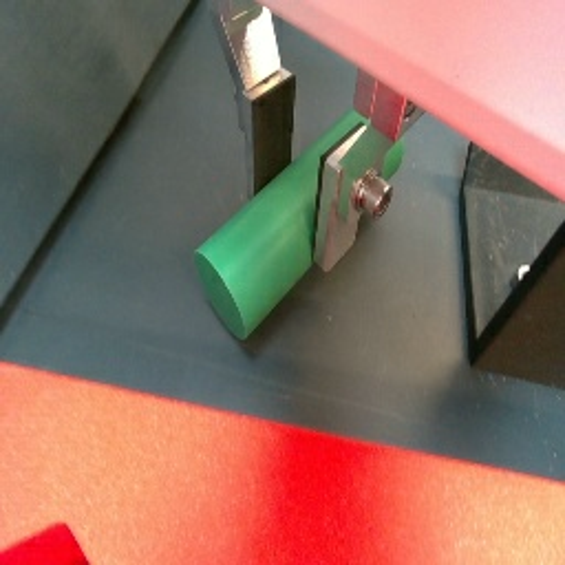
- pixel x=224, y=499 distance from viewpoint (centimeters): 8.0
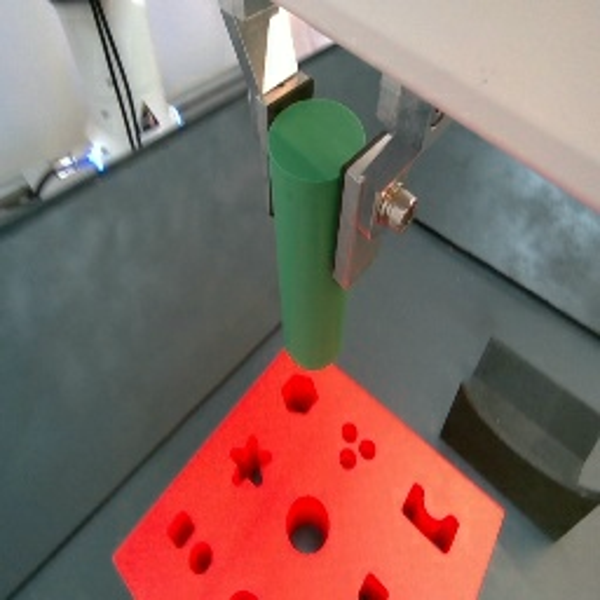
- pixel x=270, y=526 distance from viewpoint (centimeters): 30.2
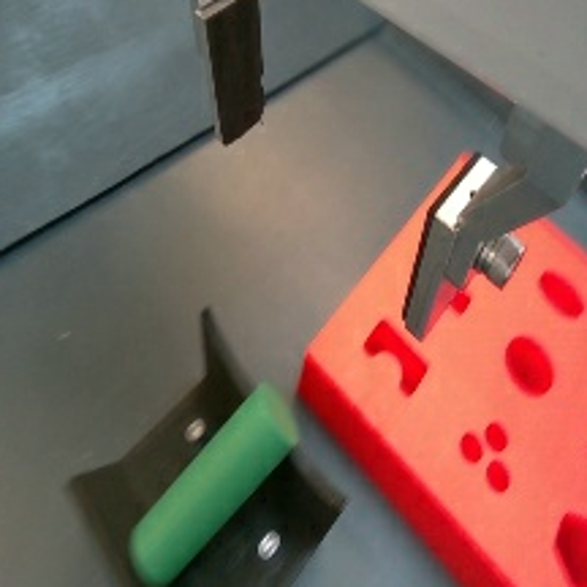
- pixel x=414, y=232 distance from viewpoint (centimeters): 34.5
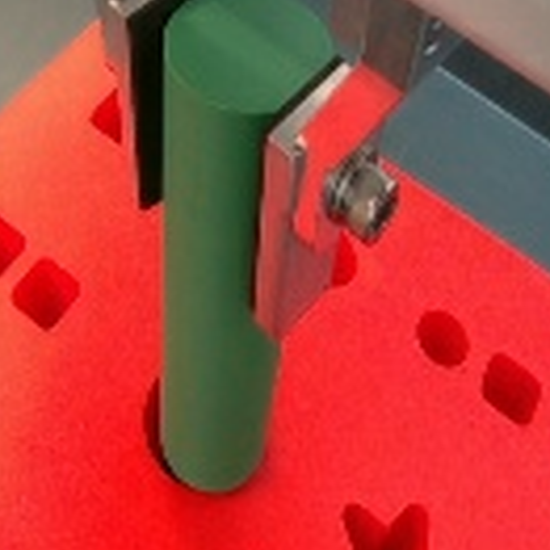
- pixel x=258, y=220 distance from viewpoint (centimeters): 13.3
